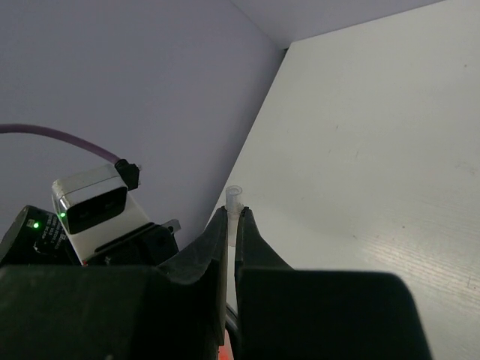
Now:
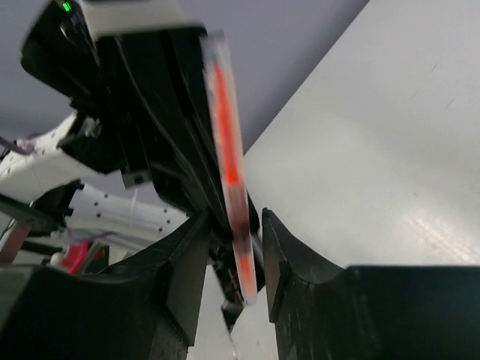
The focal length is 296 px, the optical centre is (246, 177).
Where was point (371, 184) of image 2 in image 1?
[318, 237]
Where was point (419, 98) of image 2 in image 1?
[333, 155]
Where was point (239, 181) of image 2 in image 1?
moved
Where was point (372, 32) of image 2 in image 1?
[282, 107]
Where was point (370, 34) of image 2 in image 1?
[281, 109]
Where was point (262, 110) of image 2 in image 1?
[207, 190]
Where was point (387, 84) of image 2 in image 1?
[306, 147]
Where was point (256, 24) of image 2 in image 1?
[183, 119]
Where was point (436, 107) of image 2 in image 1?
[348, 160]
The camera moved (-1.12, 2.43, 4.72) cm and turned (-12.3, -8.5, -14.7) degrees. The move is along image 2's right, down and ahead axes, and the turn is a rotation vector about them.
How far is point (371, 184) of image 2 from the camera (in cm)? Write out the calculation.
In image 1: (318, 237)
Lens distortion: small
Without the rotation = (318, 237) rotated by (12.3, 8.5, 14.7) degrees = (353, 197)
Disparity in x = 353 - 371 = -18 px
Pixels from centre = 353 - 246 = 107 px
Depth = (focal length * move right - pixels from centre * move ahead) / disparity = (296 * (-1.12) - 107 * 4.72) / (-18) = (-331.52 - 505.04) / (-18) = -836.56 / (-18) = 46.5 cm
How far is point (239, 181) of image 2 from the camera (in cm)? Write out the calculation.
In image 1: it moved, so can't triangulate
Depth by eye ≈ 11.6 cm
